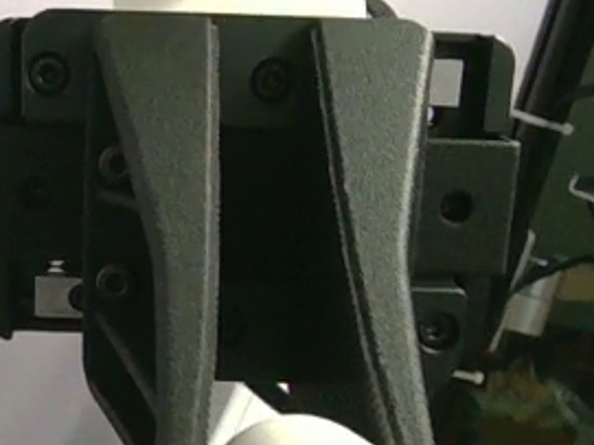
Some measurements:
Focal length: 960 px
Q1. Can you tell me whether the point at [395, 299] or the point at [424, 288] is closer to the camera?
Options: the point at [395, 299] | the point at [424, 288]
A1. the point at [395, 299]

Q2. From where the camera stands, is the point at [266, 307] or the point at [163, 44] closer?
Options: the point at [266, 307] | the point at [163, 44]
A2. the point at [163, 44]

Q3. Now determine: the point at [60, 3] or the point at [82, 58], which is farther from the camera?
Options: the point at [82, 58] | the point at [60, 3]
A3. the point at [60, 3]

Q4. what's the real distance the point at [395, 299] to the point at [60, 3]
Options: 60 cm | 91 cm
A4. 60 cm

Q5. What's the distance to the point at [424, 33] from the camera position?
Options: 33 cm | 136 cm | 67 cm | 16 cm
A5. 16 cm

